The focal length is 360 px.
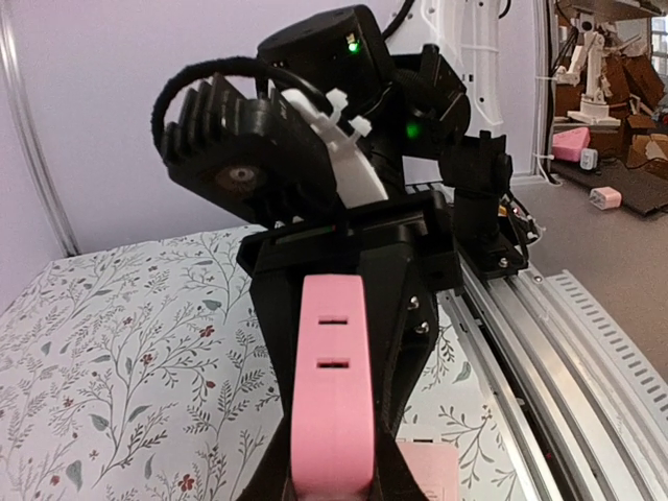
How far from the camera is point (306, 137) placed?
97 millimetres

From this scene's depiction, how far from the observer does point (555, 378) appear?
25.0cm

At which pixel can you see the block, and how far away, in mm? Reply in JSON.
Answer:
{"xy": [332, 377], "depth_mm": 72}

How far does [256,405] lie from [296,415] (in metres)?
0.243

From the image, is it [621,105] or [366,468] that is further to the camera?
[621,105]

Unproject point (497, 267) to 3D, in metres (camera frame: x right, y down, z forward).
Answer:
(0.192, 0.026, 0.380)

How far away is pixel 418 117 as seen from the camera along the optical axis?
21.4cm

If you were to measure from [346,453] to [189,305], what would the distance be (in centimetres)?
39.9

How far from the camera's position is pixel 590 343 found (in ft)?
0.881

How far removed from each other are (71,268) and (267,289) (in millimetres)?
625

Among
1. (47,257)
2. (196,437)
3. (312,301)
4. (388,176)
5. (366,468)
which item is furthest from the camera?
(47,257)

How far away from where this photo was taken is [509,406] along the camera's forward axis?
0.799ft

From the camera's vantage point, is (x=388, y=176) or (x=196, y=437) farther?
(x=196, y=437)

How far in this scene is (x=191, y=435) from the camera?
25.3 centimetres

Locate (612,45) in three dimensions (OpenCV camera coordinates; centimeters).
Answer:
(308.8, -219.3, 263.1)

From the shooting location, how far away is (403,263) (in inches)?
4.95

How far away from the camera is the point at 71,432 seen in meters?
0.249

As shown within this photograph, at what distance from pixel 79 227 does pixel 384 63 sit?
2.466 feet

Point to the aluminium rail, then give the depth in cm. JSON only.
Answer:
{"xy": [564, 346], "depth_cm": 27.6}
